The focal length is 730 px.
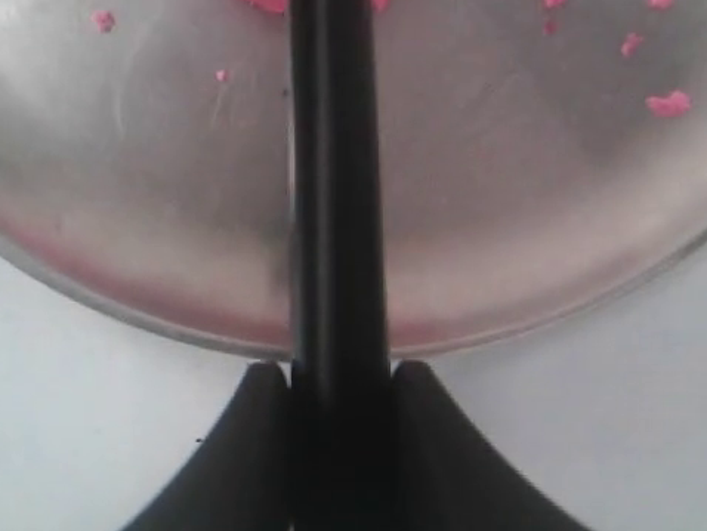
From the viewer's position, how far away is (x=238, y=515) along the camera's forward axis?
0.078 meters

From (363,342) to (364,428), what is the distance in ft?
0.045

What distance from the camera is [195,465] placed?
0.289 feet

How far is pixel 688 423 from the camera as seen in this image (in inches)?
7.41

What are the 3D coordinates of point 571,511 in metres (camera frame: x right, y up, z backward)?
(0.055, -0.062, -0.187)

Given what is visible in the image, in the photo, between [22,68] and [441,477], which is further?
[22,68]

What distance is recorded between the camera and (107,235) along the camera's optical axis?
0.570 feet

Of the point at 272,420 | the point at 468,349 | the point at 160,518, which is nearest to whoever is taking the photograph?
the point at 160,518

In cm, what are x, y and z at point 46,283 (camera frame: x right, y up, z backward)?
(-7.1, -0.4, -16.7)

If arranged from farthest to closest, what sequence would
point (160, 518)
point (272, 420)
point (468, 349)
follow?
point (468, 349)
point (272, 420)
point (160, 518)

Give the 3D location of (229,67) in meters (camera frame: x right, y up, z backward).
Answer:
(-0.030, 0.048, -0.177)

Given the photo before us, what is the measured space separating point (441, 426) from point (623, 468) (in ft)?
0.369

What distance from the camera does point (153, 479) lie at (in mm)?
182

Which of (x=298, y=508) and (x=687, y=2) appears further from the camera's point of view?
(x=687, y=2)

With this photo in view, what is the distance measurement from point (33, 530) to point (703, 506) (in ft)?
0.553

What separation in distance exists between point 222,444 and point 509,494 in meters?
0.036

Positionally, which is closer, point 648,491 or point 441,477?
point 441,477

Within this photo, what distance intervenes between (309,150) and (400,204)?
0.067 m

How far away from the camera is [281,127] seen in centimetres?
17.9

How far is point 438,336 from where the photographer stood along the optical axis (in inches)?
6.75

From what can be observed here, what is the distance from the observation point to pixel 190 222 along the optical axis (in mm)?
177

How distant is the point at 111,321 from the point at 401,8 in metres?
0.105

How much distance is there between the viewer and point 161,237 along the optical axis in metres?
0.176
